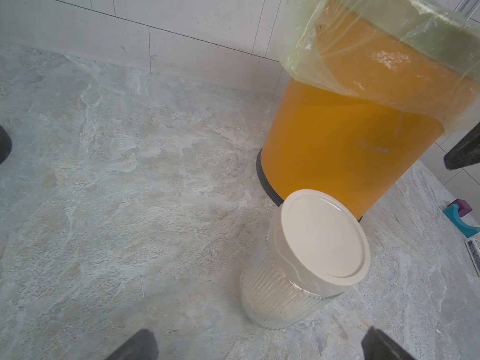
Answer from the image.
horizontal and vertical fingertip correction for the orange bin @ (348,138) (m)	right by 0.11 / up by 0.04
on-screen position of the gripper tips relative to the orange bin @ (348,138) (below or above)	below
